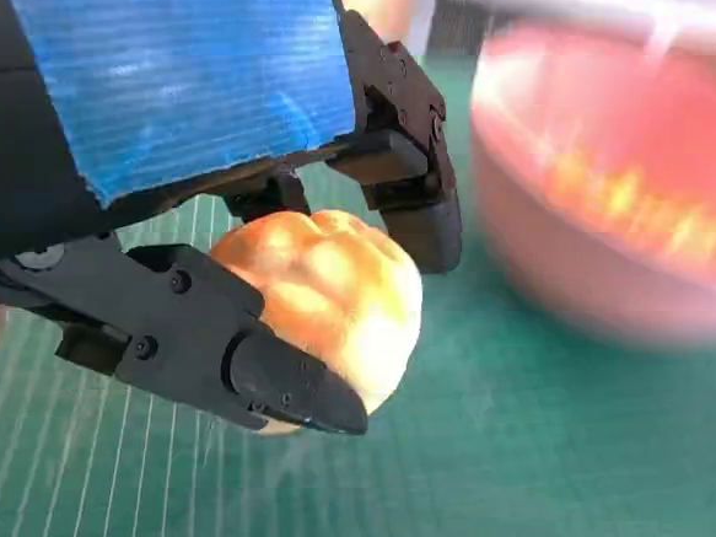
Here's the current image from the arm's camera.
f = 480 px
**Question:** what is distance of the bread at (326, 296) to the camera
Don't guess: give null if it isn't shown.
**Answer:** roughly 11.2cm

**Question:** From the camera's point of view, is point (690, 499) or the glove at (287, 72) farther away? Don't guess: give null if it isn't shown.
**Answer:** null

